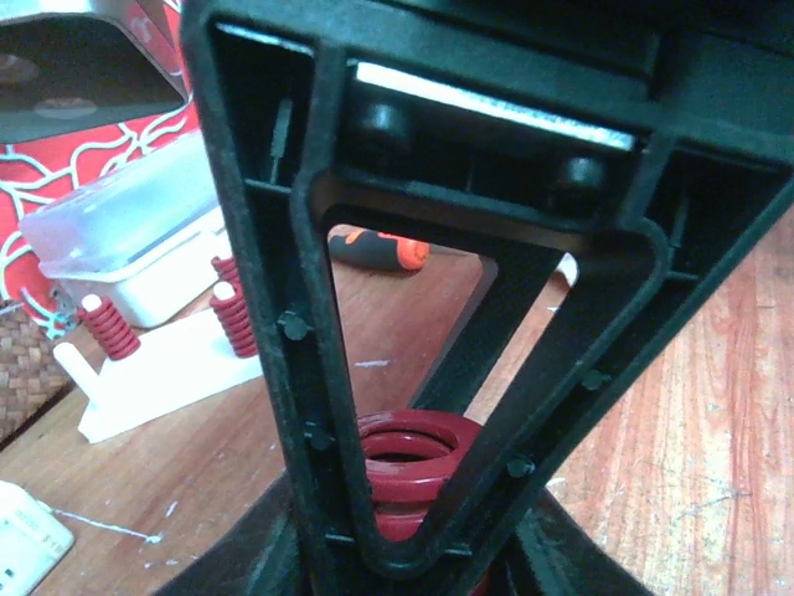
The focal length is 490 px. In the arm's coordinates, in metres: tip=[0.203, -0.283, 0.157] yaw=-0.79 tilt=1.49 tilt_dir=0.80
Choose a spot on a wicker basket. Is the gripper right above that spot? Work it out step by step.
Wicker basket: pixel (31, 375)
Where the gripper would land: (409, 474)
Offset right in the image ≈ -0.348 m
Offset up in the image ≈ 0.244 m
Image right, in the arm's axes = (cos(yaw), sin(yaw)) = (cos(-0.79), sin(-0.79)) = (0.704, -0.710)
Image up, in the arm's axes = (-sin(yaw), cos(yaw)) = (0.710, 0.704)
Move = offset right · image right + offset up · image up = -0.348 · (0.704, -0.710) + 0.244 · (0.710, 0.704) = (-0.072, 0.419) m
Target = tip + move = (0.203, -0.283) + (-0.072, 0.419) = (0.131, 0.136) m
Length of the move = √((-0.072)² + 0.419²) = 0.425 m
Lined up (within 0.02 m)? 0.425 ≥ 0.02, so no
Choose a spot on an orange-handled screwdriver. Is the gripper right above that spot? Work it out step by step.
Orange-handled screwdriver: pixel (367, 248)
Where the gripper would land: (409, 474)
Offset right in the image ≈ -0.068 m
Offset up in the image ≈ 0.360 m
Image right, in the arm's axes = (cos(yaw), sin(yaw)) = (cos(-0.79), sin(-0.79)) = (0.704, -0.710)
Image up, in the arm's axes = (-sin(yaw), cos(yaw)) = (0.710, 0.704)
Move = offset right · image right + offset up · image up = -0.068 · (0.704, -0.710) + 0.360 · (0.710, 0.704) = (0.208, 0.302) m
Target = tip + move = (0.203, -0.283) + (0.208, 0.302) = (0.411, 0.019) m
Length of the move = √(0.208² + 0.302²) = 0.367 m
Lined up (within 0.02 m)? 0.367 ≥ 0.02, so no
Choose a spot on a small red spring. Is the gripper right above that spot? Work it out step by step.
Small red spring: pixel (106, 323)
Where the gripper would land: (409, 474)
Offset right in the image ≈ -0.294 m
Offset up in the image ≈ 0.284 m
Image right, in the arm's axes = (cos(yaw), sin(yaw)) = (cos(-0.79), sin(-0.79)) = (0.704, -0.710)
Image up, in the arm's axes = (-sin(yaw), cos(yaw)) = (0.710, 0.704)
Move = offset right · image right + offset up · image up = -0.294 · (0.704, -0.710) + 0.284 · (0.710, 0.704) = (-0.005, 0.409) m
Target = tip + move = (0.203, -0.283) + (-0.005, 0.409) = (0.198, 0.126) m
Length of the move = √((-0.005)² + 0.409²) = 0.409 m
Lined up (within 0.02 m)? 0.409 ≥ 0.02, so no
